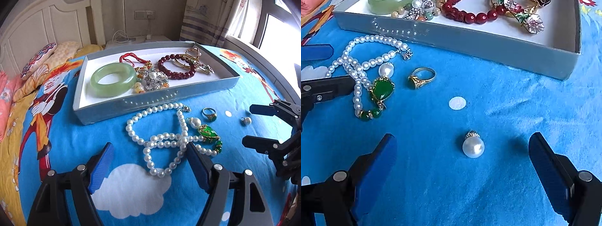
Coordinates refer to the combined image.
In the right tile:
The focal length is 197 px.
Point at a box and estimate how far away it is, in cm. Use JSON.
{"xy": [494, 53], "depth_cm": 15.8}
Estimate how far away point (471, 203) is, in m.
0.10
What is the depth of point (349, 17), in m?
0.20
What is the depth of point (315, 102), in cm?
12.6
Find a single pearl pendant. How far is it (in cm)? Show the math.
Pixel: (473, 147)
Endpoints: (469, 157), (478, 133)
Size in pixels = sqrt((478 - 469)^2 + (157 - 133)^2) = 26 px
True size: about 1.6 cm
Depth = focal length * true size / size in pixels = 197 * 1.6 / 26 = 12.1 cm
